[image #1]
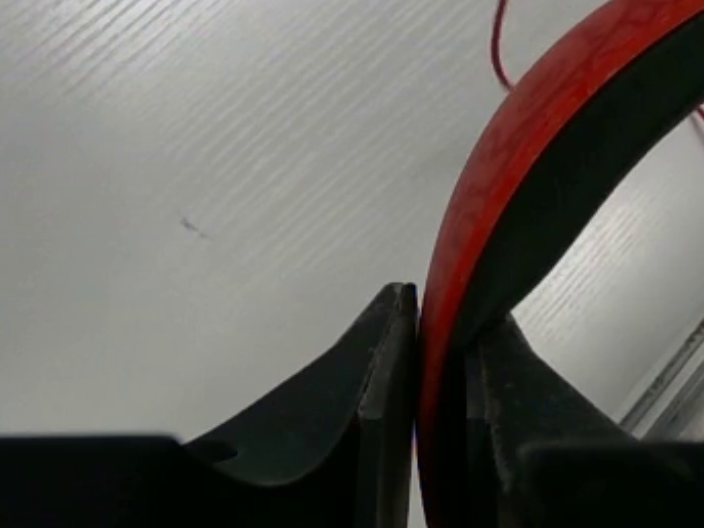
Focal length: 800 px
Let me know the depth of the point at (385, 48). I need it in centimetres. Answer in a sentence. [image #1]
The distance between the camera and the point at (385, 48) comes out to 33.2 cm.
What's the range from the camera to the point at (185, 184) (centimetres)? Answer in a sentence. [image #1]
The scene depth at the point at (185, 184) is 31.8 cm.
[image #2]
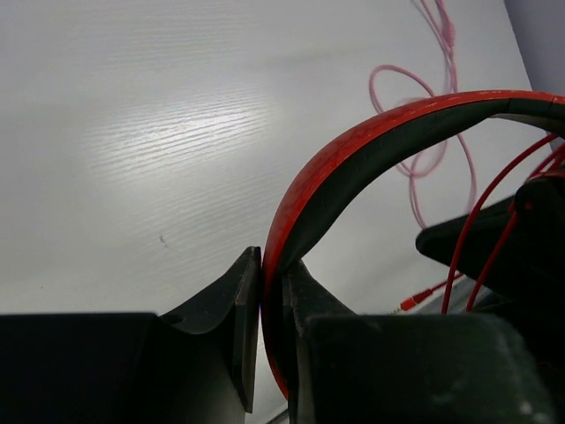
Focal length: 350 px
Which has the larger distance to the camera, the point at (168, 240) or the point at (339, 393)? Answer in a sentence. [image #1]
Measured from the camera, the farther of the point at (168, 240) and the point at (339, 393) is the point at (168, 240).
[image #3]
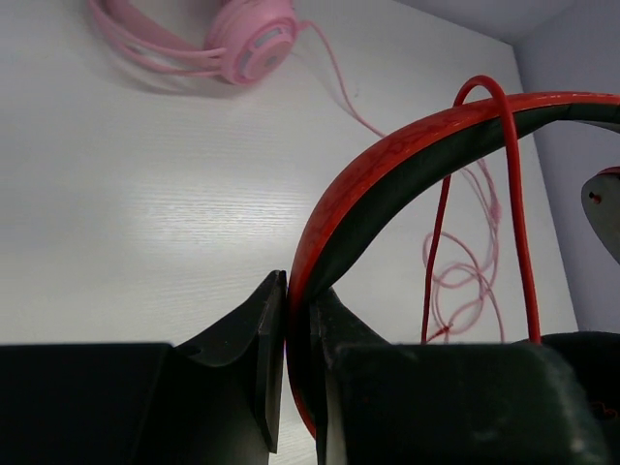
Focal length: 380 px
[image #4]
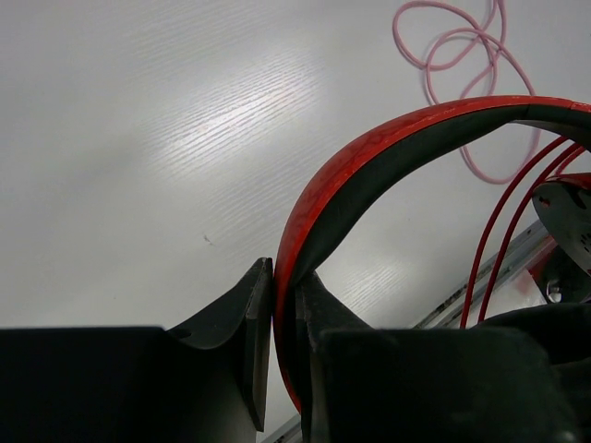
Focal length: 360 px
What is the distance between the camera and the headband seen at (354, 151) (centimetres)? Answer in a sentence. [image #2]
Seen from the camera, the headband seen at (354, 151) lies at a depth of 10.9 cm.
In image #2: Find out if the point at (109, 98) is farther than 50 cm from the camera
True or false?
false
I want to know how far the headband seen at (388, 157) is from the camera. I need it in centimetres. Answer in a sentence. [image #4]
Measured from the camera, the headband seen at (388, 157) is 10.9 cm away.
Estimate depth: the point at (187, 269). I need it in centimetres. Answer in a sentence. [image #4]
Measured from the camera, the point at (187, 269) is 32.7 cm away.
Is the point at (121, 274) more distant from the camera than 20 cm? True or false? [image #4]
true
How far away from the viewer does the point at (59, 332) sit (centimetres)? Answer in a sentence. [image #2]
The distance between the camera and the point at (59, 332) comes out to 3.2 cm.
